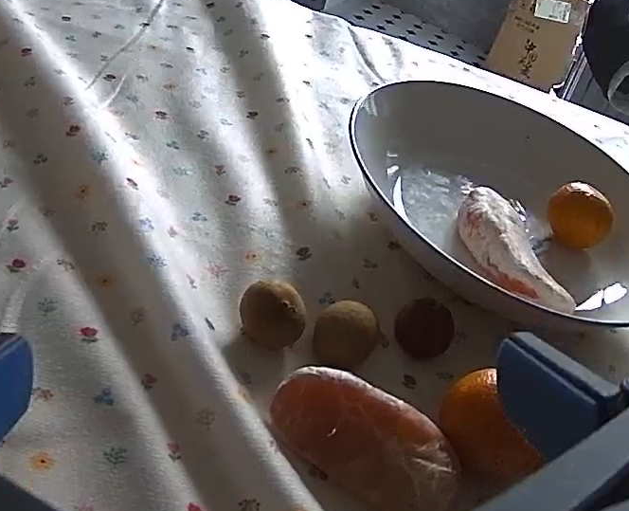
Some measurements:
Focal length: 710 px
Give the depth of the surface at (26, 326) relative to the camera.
About 251 mm
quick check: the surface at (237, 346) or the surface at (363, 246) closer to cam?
The surface at (237, 346)
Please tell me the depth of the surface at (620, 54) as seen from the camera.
About 1213 mm
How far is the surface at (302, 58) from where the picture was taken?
About 496 mm
